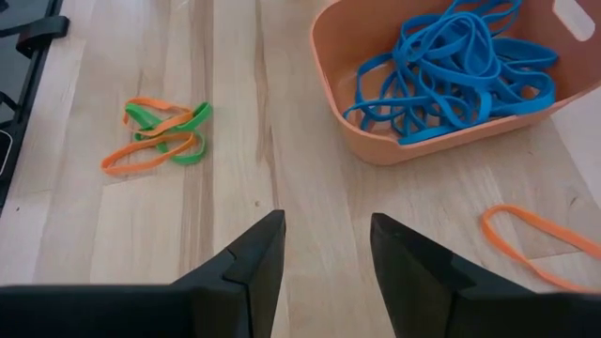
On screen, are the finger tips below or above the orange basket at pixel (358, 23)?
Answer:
below
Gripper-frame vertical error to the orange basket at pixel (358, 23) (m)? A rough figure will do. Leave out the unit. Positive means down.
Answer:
-0.08
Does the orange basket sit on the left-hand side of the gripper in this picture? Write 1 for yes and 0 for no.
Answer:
0
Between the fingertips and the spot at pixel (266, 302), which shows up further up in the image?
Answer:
the fingertips
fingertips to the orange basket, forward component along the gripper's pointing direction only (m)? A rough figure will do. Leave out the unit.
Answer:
0.13
